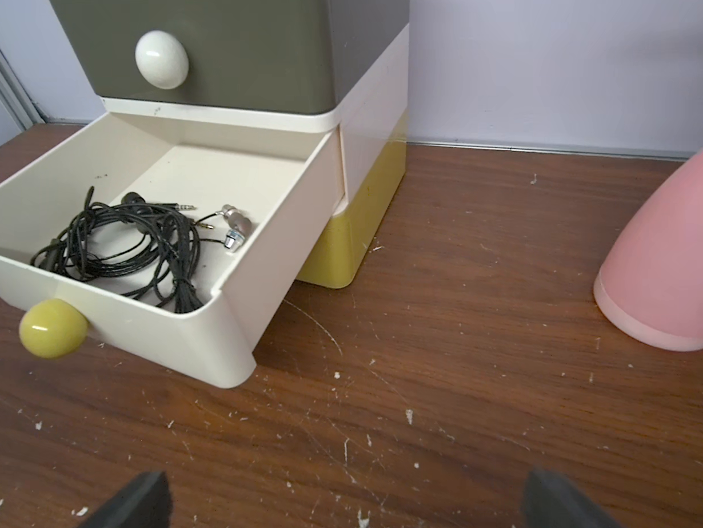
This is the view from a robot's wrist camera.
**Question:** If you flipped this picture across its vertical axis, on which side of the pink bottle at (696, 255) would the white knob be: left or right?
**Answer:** Right.

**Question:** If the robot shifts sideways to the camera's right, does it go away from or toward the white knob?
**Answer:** Away from.

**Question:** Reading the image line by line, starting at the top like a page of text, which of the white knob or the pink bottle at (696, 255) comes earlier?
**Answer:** The white knob.

